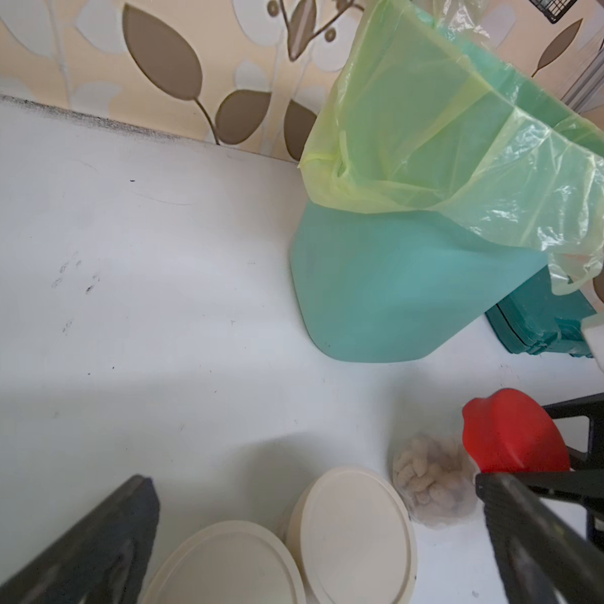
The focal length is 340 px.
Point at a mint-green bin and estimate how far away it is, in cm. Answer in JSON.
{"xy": [465, 185], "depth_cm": 19.0}
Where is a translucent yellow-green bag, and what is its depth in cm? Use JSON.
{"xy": [439, 133], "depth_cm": 19.6}
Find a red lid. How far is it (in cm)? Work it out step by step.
Location: (512, 437)
Opposite edges: (463, 431), (557, 429)
Span in the image = sqrt((557 - 463)^2 + (431 - 429)^2) = 94 px
True span: about 7.0 cm
Distance from the camera = focal length * true span / span in the image = 340 * 7.0 / 94 = 25.3 cm
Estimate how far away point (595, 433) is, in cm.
27.4
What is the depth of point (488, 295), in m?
0.30
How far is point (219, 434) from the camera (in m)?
0.27
